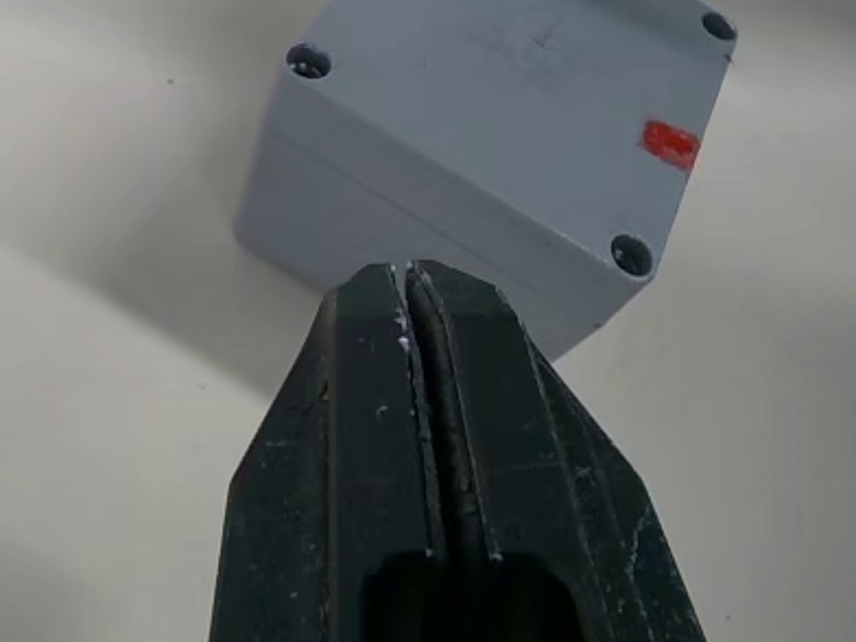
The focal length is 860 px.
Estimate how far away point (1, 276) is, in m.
0.166
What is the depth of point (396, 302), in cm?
8.0
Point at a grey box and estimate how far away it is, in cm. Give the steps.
Location: (490, 110)
Edges: (297, 46), (687, 181)
Size in pixels = √((687 − 297)² + (181 − 46)²) = 413 px
Real size ≈ 7.2 cm
Depth = focal length × real size ÷ size in pixels = 860 × 7.2 ÷ 413 = 15.0 cm
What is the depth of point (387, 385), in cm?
6.9
